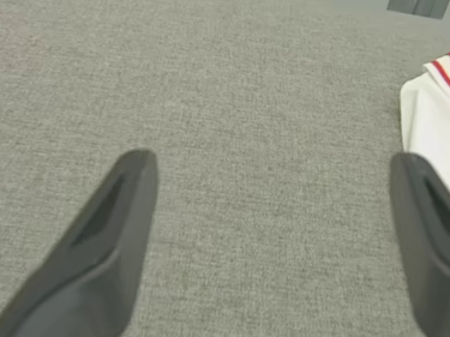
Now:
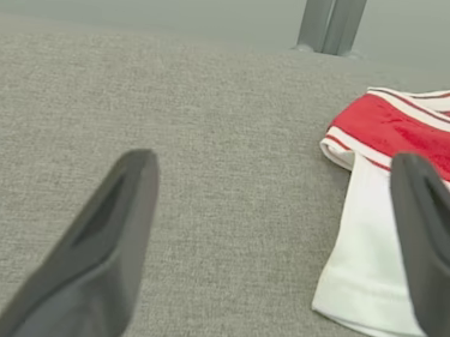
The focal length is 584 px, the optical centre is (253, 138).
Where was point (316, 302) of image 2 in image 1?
hidden
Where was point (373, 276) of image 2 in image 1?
out of view
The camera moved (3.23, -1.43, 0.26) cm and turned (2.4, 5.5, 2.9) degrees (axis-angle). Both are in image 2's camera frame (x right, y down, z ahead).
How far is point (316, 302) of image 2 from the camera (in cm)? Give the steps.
Same point in image 1: hidden, so can't triangulate
Depth: about 22.7 cm
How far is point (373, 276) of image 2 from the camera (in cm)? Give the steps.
Same point in image 1: out of view, so can't triangulate
Depth: about 22.9 cm
